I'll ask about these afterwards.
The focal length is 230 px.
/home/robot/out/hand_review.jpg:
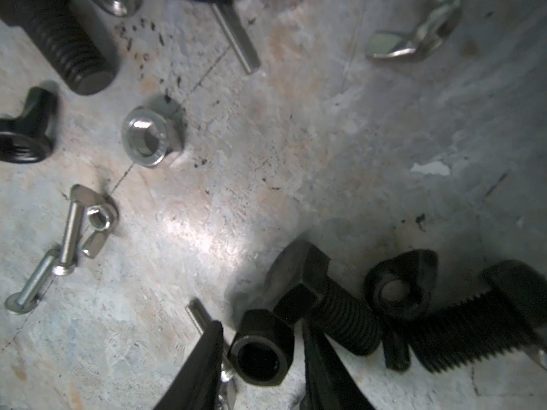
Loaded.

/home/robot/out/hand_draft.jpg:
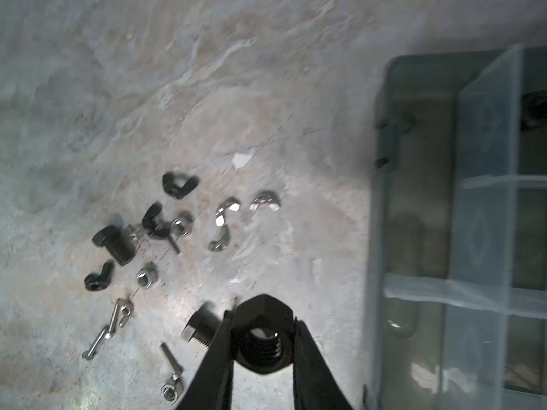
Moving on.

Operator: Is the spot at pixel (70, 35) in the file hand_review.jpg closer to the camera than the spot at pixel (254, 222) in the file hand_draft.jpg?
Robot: Yep
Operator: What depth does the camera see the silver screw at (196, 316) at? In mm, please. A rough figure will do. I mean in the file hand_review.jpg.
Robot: Around 99 mm
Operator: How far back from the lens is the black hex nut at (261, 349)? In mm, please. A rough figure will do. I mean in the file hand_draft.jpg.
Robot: Around 90 mm
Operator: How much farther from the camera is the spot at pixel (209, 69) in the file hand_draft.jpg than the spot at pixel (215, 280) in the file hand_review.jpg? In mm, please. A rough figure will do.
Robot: 132 mm
